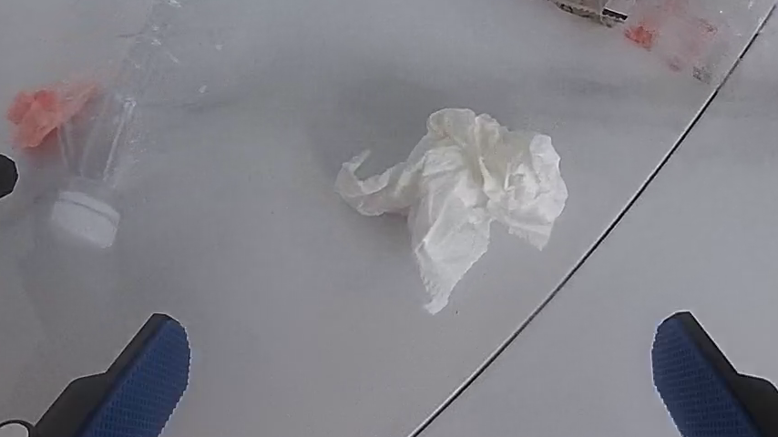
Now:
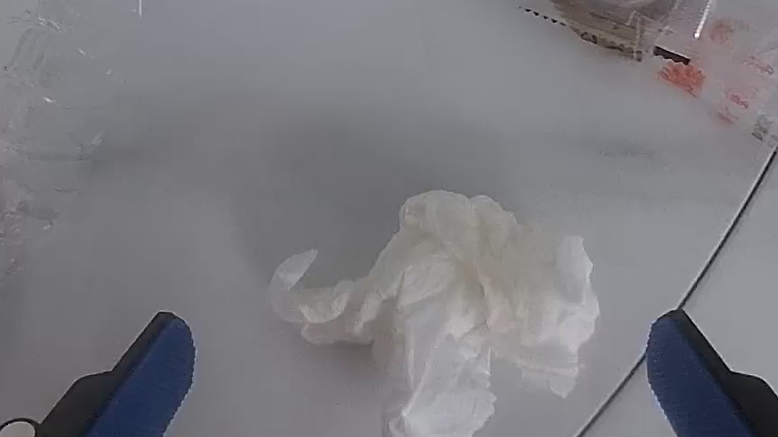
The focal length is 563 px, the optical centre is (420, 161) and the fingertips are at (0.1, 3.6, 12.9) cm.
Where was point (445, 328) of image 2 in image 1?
[454, 191]
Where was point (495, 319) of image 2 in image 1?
[490, 190]
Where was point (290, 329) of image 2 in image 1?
[349, 205]
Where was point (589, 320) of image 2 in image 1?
[560, 199]
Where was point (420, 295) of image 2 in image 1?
[438, 169]
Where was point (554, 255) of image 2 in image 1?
[528, 145]
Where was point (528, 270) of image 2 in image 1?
[512, 157]
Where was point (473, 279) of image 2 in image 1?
[475, 165]
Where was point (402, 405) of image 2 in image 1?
[422, 236]
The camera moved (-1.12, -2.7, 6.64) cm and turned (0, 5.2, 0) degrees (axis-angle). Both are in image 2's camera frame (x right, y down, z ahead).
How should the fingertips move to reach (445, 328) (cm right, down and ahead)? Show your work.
Same point in image 1: (454, 191)
Lens distortion: small
Corrected for the turn = (454, 191) rotated by (0, -5.2, 0) degrees = (403, 191)
Parallax in y = 191 - 328 = -137 px
Pixels from centre = 191 - 161 = 30 px
Depth = (focal length · move down - pixels from centre · move ahead) / parallax = (563 · (-2.7) - 30 · 6.64) / (-137) = (-1520.1 - 199.2) / (-137) = -1719.3 / (-137) = 12.5 cm
Right of the camera = (x - centre x) · depth / focal length = (445 - 420) · 12.5 / 563 = 0.6 cm
Down from the camera = (y - centre y) · depth / focal length = (328 - 161) · 12.5 / 563 = 3.7 cm
Offset = (right, down, depth) - fingertips = (0.6, 3.7, 12.5) - (0.1, 3.6, 12.9) = (0.5, 0.1, -0.4) cm
Between the fingers? yes
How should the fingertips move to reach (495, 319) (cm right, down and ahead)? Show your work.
Same point in image 1: (490, 190)
Lens distortion: small
Corrected for the turn = (490, 190) rotated by (0, -5.2, 0) degrees = (439, 190)
Parallax in y = 190 - 319 = -129 px
Pixels from centre = 190 - 161 = 29 px
Depth = (focal length · move down - pixels from centre · move ahead) / parallax = (563 · (-2.7) - 29 · 6.64) / (-129) = (-1520.1 - 192.56) / (-129) = -1712.66 / (-129) = 13.3 cm
Right of the camera = (x - centre x) · depth / focal length = (495 - 420) · 13.3 / 563 = 1.8 cm
Down from the camera = (y - centre y) · depth / focal length = (319 - 161) · 13.3 / 563 = 3.7 cm
Offset = (right, down, depth) - fingertips = (1.8, 3.7, 13.3) - (0.1, 3.6, 12.9) = (1.7, 0.1, 0.4) cm
Between the fingers? yes
